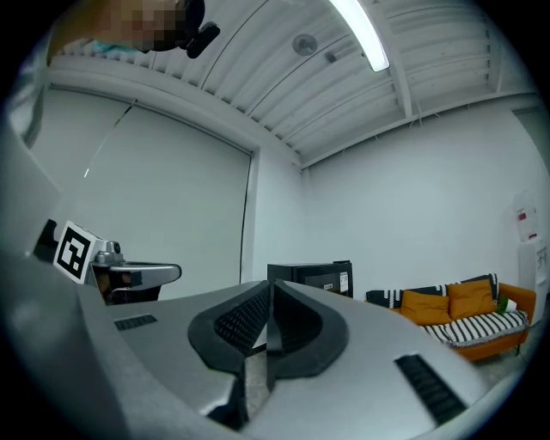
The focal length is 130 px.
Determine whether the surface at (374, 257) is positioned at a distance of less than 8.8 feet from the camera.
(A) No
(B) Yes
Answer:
(B) Yes
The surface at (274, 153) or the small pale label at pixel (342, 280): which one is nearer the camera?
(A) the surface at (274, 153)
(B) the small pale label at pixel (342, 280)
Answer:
(B) the small pale label at pixel (342, 280)
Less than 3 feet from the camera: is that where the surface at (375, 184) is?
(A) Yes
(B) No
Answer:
(B) No
